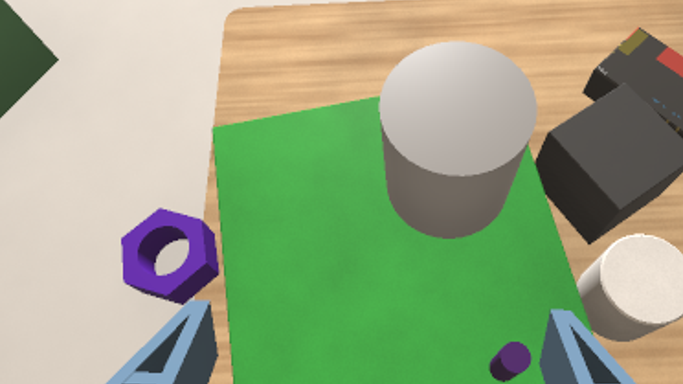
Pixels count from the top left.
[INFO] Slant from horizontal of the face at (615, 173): 0°
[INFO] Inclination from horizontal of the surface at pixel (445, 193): 90°
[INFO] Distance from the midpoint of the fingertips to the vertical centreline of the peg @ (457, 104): 8.2 cm
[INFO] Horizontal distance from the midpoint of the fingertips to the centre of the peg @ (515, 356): 3.9 cm
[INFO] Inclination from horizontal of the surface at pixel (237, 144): 0°
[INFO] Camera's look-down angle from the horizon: 65°
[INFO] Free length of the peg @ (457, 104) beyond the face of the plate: 5.8 cm
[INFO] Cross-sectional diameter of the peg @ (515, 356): 1.0 cm
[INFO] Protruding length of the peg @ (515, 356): 2.8 cm
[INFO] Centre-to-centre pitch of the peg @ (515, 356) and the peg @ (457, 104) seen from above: 7.6 cm
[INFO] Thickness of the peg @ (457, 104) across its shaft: 5.0 cm
